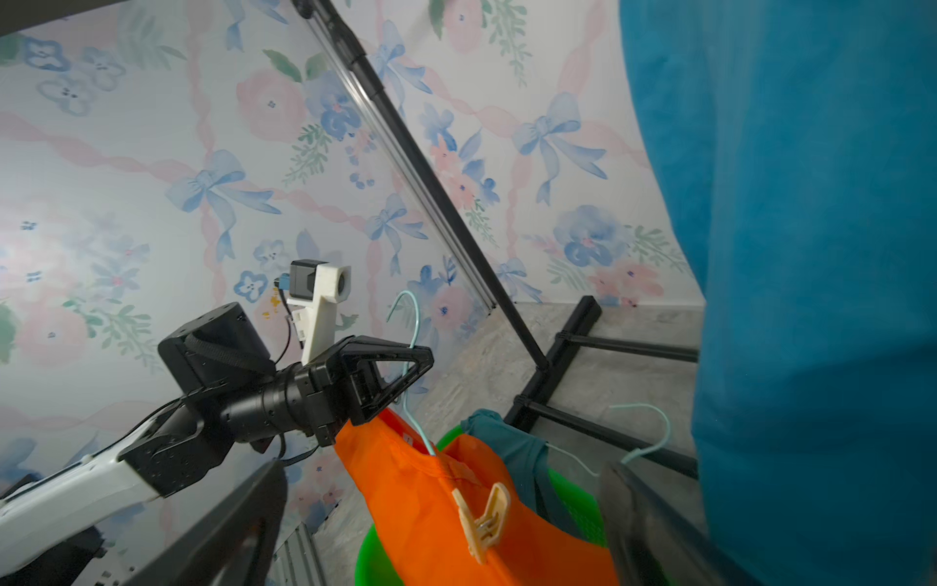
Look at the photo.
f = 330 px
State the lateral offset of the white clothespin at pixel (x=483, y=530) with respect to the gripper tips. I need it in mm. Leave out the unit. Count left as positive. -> -23
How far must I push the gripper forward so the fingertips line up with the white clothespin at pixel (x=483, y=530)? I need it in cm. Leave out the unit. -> 6.9
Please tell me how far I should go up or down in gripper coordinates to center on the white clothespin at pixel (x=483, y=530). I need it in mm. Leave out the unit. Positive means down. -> 143
